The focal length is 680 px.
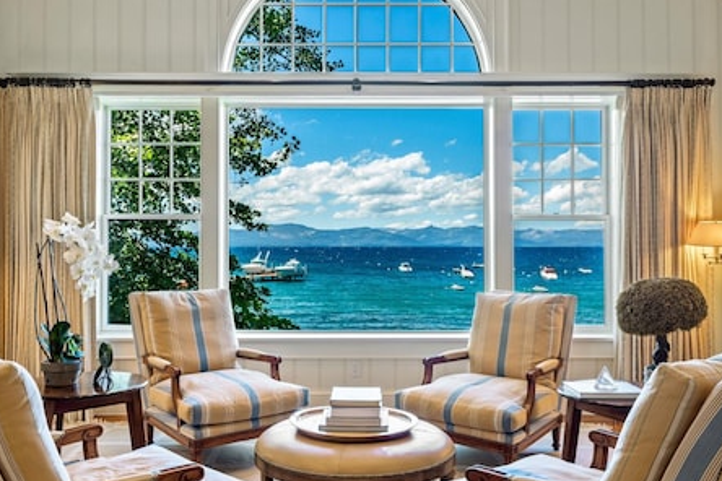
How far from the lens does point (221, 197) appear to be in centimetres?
505

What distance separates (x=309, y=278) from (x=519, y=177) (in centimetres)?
447

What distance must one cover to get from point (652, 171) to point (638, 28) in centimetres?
105

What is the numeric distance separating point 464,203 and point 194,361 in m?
5.34

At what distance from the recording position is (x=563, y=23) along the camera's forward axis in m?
4.99

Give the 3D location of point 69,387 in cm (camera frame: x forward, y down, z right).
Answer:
(341, 74, -146)

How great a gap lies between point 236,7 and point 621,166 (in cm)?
303

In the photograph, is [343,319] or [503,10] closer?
[503,10]

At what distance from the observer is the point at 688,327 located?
12.0 ft

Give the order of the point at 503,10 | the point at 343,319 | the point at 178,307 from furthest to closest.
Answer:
the point at 343,319
the point at 503,10
the point at 178,307

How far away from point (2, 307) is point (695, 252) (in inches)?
195

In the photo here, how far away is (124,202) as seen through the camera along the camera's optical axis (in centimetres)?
523

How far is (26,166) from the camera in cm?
478

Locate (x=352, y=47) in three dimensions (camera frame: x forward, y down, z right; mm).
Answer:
(5170, -1458, -69)

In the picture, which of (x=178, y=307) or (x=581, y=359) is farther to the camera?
(x=581, y=359)

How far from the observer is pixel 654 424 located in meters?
1.80

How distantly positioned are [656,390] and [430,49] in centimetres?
382

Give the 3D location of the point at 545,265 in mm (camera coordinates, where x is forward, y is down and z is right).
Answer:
(6221, 227, 1669)

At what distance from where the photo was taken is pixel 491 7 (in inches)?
198

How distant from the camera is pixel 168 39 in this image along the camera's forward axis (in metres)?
4.96

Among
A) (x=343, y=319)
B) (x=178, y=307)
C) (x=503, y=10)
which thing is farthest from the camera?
(x=343, y=319)

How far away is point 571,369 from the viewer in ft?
16.6

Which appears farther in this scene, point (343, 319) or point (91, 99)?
point (343, 319)
